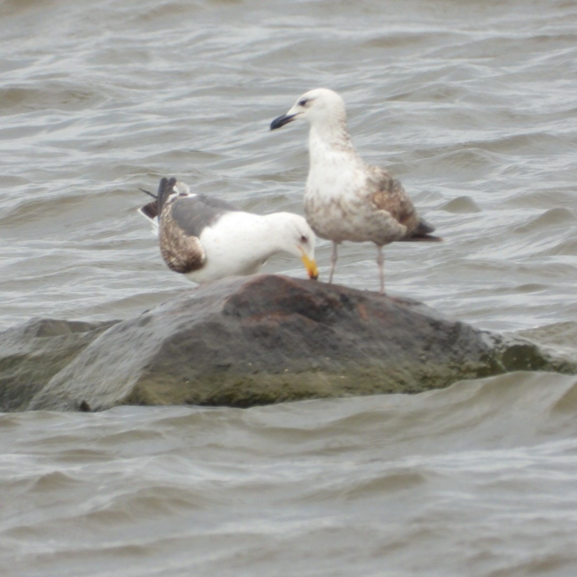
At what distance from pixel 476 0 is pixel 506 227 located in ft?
54.1

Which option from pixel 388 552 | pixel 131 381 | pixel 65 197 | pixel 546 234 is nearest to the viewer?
pixel 388 552

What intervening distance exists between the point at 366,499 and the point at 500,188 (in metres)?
15.2

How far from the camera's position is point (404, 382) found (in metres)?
12.4

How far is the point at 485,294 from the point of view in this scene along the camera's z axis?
18.7m

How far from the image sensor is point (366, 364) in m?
12.3

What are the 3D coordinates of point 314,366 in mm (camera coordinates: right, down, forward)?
(133, 399, 12250)

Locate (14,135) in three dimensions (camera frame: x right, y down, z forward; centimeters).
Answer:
(-356, -198, 3098)

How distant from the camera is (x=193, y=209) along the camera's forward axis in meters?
15.5

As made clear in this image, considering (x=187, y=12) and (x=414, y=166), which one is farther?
(x=187, y=12)

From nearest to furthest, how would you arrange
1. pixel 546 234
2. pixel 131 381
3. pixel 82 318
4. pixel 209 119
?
pixel 131 381 < pixel 82 318 < pixel 546 234 < pixel 209 119

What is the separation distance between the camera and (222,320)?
12.2 m

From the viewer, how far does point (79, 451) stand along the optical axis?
1164 cm

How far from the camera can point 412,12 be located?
3834cm

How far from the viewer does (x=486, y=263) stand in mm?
20484

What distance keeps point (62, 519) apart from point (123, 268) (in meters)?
11.5

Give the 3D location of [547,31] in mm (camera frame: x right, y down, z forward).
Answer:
(3902, -3862, 35906)

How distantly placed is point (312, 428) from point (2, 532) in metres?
2.28

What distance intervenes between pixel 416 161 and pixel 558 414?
15415mm

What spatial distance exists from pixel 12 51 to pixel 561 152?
1200 cm

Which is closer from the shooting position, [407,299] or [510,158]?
[407,299]

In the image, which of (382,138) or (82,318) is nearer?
(82,318)

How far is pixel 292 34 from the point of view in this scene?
122ft
